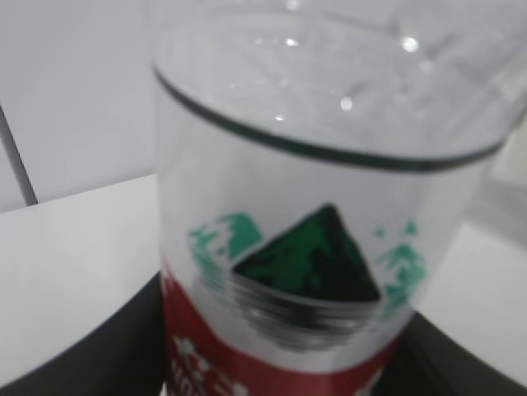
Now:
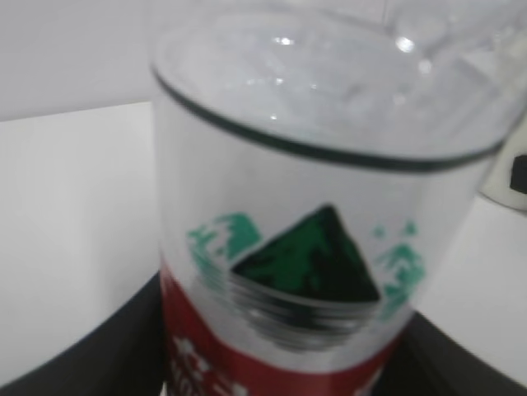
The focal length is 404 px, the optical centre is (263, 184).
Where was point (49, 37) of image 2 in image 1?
[108, 122]
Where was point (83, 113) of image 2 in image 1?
[137, 182]
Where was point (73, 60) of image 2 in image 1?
[128, 138]
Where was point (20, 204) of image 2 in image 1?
[94, 282]
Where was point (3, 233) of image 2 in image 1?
[83, 313]
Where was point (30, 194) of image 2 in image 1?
[100, 271]
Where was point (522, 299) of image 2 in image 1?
out of view
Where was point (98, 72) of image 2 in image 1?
[149, 145]
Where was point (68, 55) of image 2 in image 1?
[124, 135]
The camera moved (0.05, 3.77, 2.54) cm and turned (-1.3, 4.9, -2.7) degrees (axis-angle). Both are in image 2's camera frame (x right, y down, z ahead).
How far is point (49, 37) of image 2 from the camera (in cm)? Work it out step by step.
Same point in image 1: (108, 122)
Lens distortion: small
Corrected for the turn = (108, 122) rotated by (1.3, -4.9, 2.7) degrees = (70, 102)
Shift in y = 102 − 37 = 65 px
Pixels from centre = 102 − 184 = -82 px
Depth = (focal length × move down − pixels from centre × move ahead) ÷ shift = (404 × 3.77 − (-82) × 2.54) ÷ 65 = (1523.08 − (-208.28)) ÷ 65 = 1731.36 ÷ 65 = 26.6 cm
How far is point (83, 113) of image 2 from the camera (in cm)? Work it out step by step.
Same point in image 1: (137, 182)
Lens distortion: small
Corrected for the turn = (137, 182) rotated by (1.3, -4.9, 2.7) degrees = (98, 166)
Shift in y = 166 − 113 = 53 px
Pixels from centre = 166 − 184 = -18 px
Depth = (focal length × move down − pixels from centre × move ahead) ÷ shift = (404 × 3.77 − (-18) × 2.54) ÷ 53 = (1523.08 − (-45.72)) ÷ 53 = 1568.8 ÷ 53 = 29.6 cm
